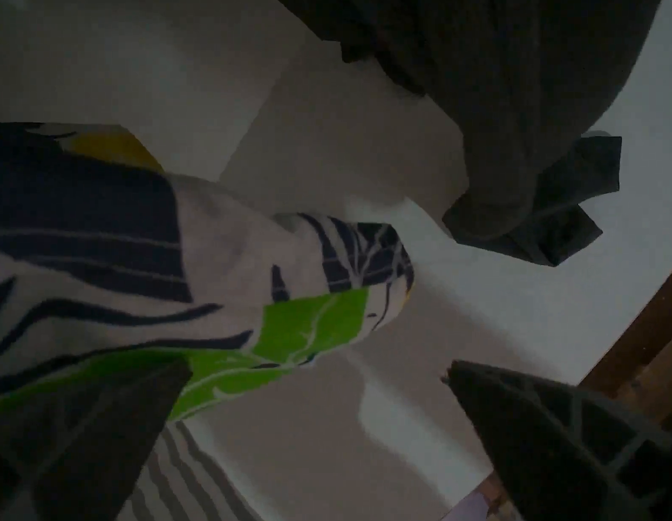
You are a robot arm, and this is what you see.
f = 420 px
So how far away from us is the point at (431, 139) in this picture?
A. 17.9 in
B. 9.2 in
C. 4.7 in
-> A. 17.9 in
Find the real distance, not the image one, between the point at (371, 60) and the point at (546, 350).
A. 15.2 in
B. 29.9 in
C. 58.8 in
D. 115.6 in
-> A. 15.2 in
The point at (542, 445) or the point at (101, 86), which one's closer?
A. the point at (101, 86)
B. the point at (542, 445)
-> B. the point at (542, 445)
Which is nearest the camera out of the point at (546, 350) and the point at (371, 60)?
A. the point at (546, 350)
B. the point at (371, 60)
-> A. the point at (546, 350)
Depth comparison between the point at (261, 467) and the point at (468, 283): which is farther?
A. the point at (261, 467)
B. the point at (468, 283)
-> A. the point at (261, 467)
